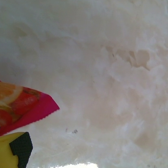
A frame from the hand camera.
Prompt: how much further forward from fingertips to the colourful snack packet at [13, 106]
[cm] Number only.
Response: 1.6

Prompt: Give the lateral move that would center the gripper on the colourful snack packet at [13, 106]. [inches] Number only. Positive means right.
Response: -2.4

